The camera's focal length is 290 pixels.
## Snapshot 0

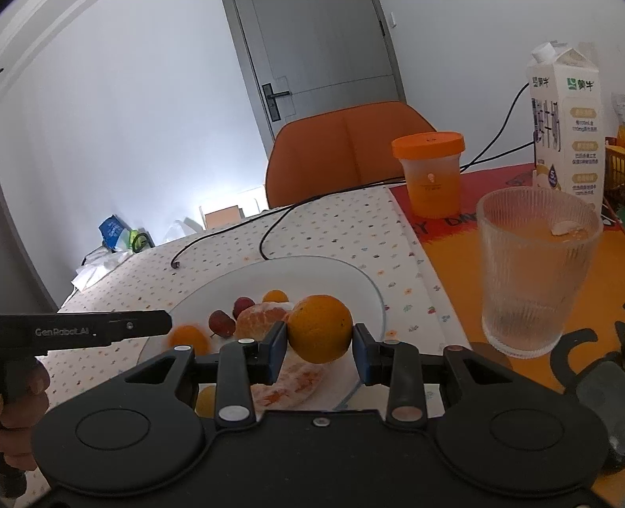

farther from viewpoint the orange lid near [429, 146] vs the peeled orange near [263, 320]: the orange lid
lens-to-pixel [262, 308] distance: 21.8 centimetres
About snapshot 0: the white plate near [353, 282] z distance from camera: 23.8 centimetres
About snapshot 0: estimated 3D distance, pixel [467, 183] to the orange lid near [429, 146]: 17.9 centimetres
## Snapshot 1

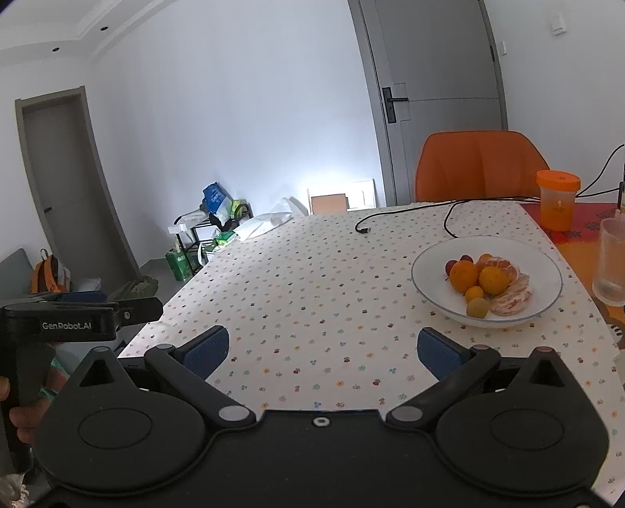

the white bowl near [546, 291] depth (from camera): 27.4 centimetres
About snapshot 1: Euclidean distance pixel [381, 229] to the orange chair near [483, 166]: 50.1 centimetres
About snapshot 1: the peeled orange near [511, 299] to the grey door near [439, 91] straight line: 170.3 centimetres
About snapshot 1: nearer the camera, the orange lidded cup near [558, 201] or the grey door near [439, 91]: the orange lidded cup
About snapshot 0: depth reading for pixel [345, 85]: 149.5 centimetres
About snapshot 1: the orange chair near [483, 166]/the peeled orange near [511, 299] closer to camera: the peeled orange
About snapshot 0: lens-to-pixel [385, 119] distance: 70.6 centimetres
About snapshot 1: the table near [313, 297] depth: 43.5 centimetres
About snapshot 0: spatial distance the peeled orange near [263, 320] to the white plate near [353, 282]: 7.9 centimetres
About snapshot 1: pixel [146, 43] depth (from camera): 168.5 centimetres
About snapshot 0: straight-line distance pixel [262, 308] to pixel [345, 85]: 164.6 centimetres
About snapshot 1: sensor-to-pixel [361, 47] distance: 148.7 centimetres
